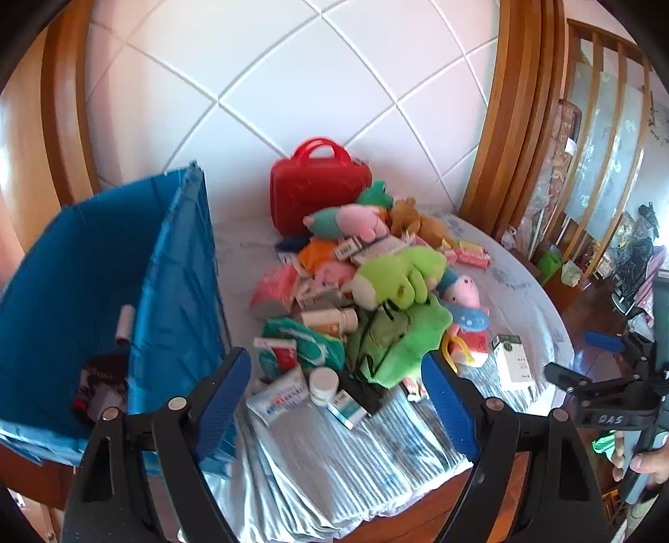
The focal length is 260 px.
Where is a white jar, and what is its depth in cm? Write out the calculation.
Position in the image: (324, 382)
Edge pixels: (308, 387), (338, 387)
Apparent size = 338 − 308 = 30 px
Physical size ≈ 4.5 cm
Distance = focal length × physical size / apparent size = 260 × 4.5 / 30 = 39.0 cm
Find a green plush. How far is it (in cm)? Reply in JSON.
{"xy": [397, 276], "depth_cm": 41.1}
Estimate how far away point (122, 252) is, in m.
0.508
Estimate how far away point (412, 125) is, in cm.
73.8
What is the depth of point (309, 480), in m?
0.306
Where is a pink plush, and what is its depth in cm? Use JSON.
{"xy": [355, 219], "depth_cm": 56.4}
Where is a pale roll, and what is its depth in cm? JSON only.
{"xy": [124, 326], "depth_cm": 44.0}
